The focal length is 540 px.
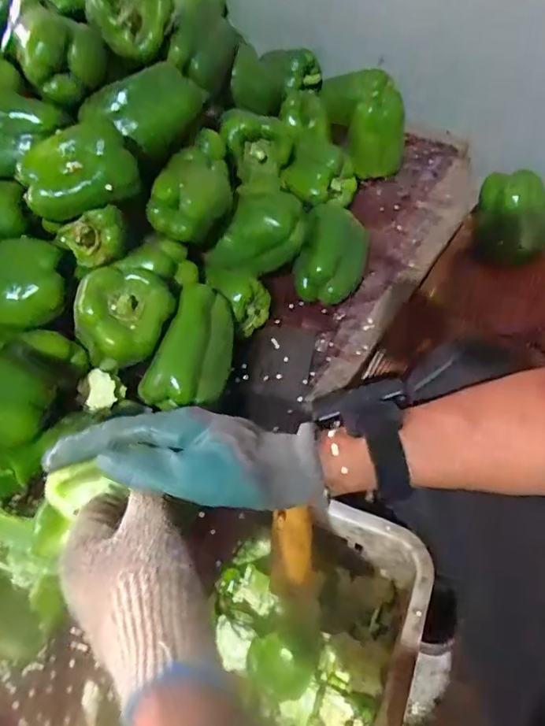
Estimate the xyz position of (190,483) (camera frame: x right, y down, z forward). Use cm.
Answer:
(-4.8, 7.1, 31.8)

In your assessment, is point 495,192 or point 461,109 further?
point 461,109

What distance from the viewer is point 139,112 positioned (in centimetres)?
50.4

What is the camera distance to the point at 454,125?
98.1cm

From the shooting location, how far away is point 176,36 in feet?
1.828

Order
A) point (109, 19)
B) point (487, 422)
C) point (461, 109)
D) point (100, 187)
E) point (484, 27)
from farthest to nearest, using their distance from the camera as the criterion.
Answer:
point (461, 109) → point (484, 27) → point (109, 19) → point (100, 187) → point (487, 422)

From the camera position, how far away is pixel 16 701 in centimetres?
36.5

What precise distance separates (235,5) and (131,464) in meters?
0.787

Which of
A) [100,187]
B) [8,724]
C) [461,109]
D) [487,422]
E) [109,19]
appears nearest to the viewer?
[487,422]

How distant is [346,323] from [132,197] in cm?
24.5

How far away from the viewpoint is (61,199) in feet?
1.489

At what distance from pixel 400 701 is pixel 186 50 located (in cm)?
64.3

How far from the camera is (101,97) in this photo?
505mm

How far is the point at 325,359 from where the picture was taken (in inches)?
21.37

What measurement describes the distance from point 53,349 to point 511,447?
386mm

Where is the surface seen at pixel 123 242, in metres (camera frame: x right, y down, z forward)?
(-0.131, -0.105, 0.476)

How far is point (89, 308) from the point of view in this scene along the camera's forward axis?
43.4cm

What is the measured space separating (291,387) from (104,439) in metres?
0.224

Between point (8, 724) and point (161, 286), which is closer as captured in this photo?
point (8, 724)

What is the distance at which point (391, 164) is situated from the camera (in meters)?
0.695

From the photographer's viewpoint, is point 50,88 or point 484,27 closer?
point 50,88

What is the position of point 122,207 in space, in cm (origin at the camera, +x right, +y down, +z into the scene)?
(-12.9, -13.4, 46.8)

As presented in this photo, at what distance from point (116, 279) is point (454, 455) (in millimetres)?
293
